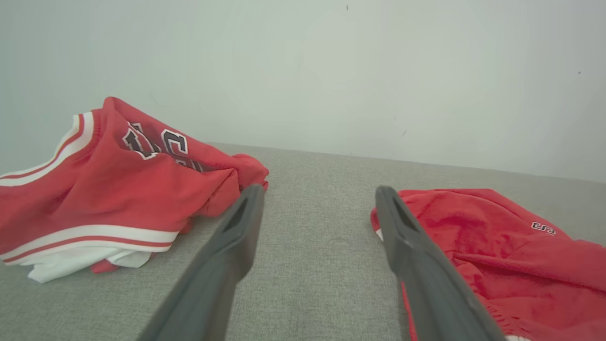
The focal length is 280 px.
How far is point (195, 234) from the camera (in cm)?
27.8
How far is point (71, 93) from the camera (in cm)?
61.7
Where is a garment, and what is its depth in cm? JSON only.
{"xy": [95, 209], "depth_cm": 21.5}
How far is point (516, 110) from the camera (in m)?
0.660
